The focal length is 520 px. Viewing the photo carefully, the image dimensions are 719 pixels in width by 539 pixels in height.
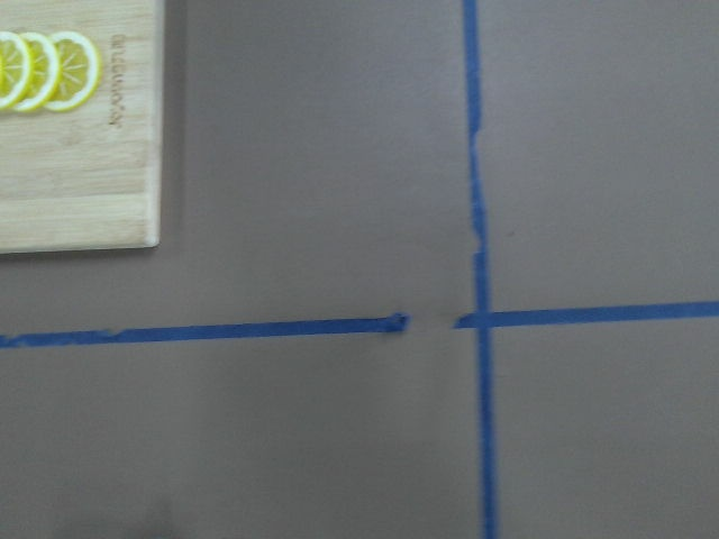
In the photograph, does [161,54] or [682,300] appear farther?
[161,54]

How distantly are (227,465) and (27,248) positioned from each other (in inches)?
8.36

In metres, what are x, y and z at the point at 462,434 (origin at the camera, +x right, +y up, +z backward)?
(0.069, -0.113, -0.351)

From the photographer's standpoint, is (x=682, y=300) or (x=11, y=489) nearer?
(x=682, y=300)

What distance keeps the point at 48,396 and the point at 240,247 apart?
0.177m

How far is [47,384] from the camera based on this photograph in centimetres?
37.7

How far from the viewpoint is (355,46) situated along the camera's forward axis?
14.97 inches

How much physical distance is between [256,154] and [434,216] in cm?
13.6

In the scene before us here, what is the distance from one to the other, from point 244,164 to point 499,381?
0.237 meters

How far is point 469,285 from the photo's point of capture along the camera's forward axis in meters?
0.359

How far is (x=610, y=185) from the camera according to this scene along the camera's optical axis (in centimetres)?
35.7

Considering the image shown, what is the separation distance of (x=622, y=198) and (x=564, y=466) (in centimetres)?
18.6

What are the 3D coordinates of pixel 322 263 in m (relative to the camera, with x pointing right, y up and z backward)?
(-0.027, 0.003, -0.369)

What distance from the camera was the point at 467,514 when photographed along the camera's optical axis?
347mm

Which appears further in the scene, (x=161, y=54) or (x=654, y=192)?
(x=161, y=54)

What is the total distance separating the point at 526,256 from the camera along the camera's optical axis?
358 millimetres

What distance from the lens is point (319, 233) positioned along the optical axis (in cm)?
37.1

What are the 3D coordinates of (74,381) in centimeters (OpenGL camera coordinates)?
(-20.7, -8.2, -37.5)

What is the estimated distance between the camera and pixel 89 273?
1.250ft

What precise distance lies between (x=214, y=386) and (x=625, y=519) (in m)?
0.290

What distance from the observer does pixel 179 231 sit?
378 mm
